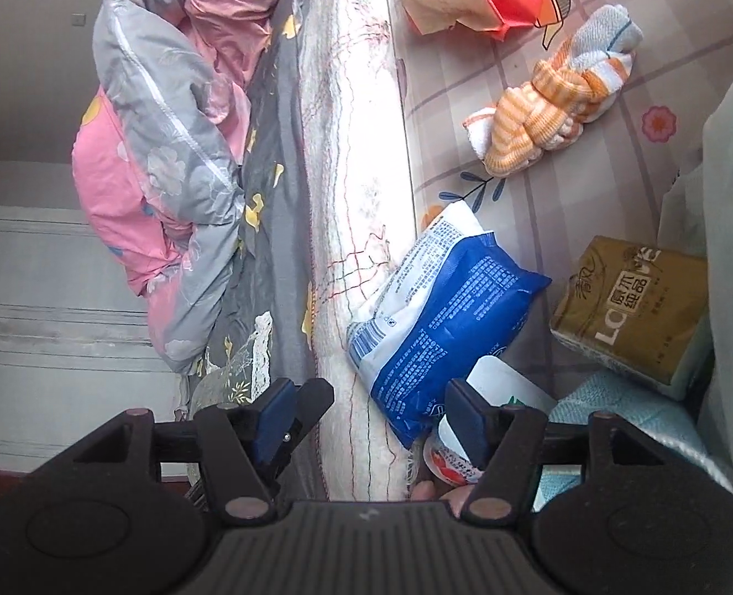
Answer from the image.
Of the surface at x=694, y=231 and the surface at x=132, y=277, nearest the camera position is the surface at x=694, y=231.
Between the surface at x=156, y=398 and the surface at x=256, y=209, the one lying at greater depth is the surface at x=156, y=398.
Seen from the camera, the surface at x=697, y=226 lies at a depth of 130 millimetres.
